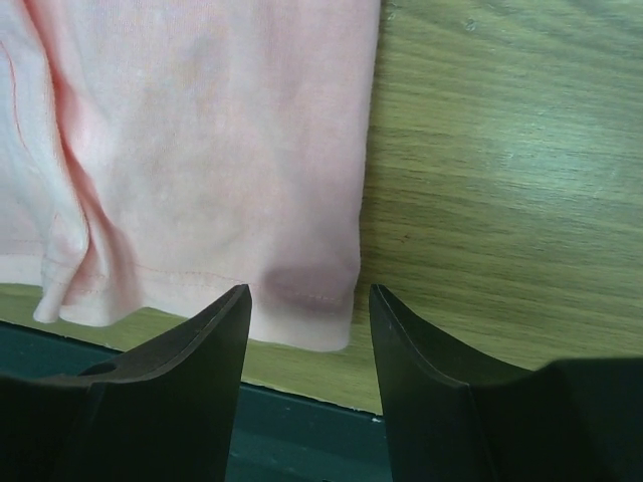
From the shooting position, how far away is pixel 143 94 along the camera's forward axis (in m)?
0.14

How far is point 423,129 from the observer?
0.13m

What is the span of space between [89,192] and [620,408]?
177 mm

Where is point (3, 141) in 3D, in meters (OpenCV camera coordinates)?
(-0.133, -0.042, 0.161)

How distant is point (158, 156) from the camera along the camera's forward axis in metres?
0.15

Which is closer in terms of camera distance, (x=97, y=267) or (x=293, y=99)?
(x=293, y=99)

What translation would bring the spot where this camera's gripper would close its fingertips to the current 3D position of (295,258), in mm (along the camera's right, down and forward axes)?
(-5, -13, 10)

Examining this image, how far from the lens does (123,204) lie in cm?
16.3

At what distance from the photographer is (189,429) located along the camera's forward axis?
84mm

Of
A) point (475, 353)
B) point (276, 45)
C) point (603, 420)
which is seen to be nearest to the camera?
point (603, 420)

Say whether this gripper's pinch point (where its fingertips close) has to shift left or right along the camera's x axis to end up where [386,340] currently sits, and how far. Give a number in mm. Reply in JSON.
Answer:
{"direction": "right", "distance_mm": 24}

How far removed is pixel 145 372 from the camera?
0.238 feet

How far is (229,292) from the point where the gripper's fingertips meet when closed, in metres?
0.03

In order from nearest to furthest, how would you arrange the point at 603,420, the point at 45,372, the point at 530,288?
the point at 603,420 → the point at 530,288 → the point at 45,372

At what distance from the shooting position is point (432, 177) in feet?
0.45

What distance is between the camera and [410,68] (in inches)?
4.81

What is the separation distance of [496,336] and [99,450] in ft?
0.48

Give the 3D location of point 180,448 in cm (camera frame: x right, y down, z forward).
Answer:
(-2.9, 4.2, 7.9)

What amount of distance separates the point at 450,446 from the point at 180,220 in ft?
0.45

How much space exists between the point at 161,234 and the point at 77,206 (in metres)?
0.03

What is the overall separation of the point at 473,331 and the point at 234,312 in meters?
0.10

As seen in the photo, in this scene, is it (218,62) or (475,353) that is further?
(218,62)

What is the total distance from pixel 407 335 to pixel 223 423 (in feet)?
0.19

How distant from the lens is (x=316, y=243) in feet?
0.50

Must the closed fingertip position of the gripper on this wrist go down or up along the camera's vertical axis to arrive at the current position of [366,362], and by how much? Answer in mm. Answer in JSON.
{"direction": "down", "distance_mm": 36}

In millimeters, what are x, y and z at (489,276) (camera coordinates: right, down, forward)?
(63, 13, 150)

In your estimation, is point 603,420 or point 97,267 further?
point 97,267
